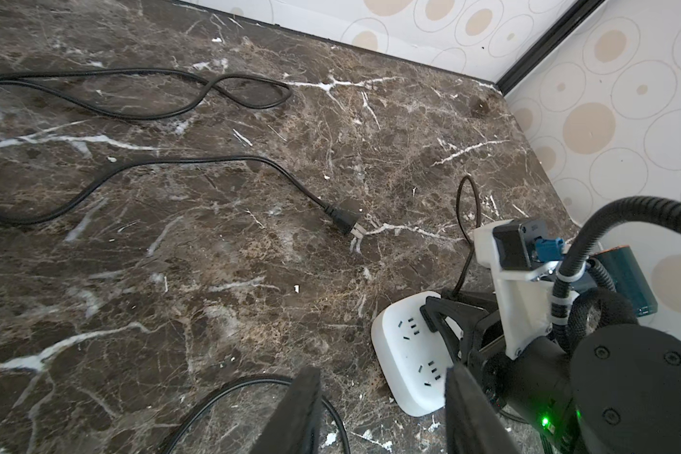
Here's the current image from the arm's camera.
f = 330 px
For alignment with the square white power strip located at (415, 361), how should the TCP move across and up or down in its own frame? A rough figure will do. Right: 0.03 m; down: 0.18 m.
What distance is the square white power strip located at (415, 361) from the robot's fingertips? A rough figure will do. About 0.24 m.
